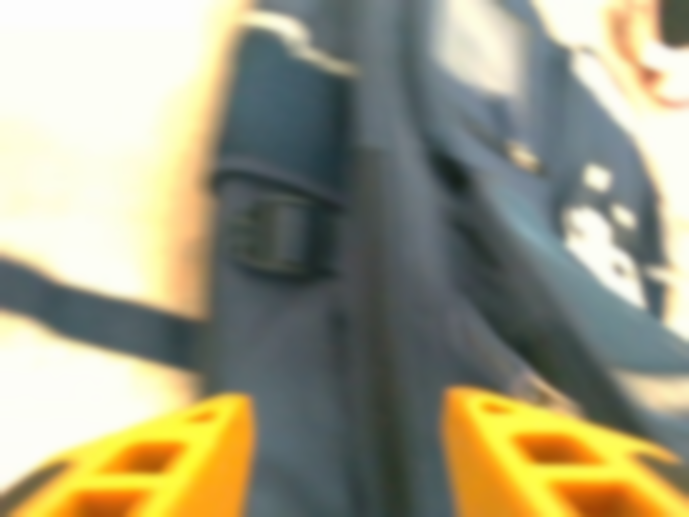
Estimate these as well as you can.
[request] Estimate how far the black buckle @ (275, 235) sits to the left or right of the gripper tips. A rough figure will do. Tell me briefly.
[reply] To be in line with the black buckle @ (275, 235), the fingertips should slide 0.03 m left.
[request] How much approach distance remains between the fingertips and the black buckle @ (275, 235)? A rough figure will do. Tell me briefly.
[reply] To be level with the black buckle @ (275, 235), the gripper must still advance 0.10 m.
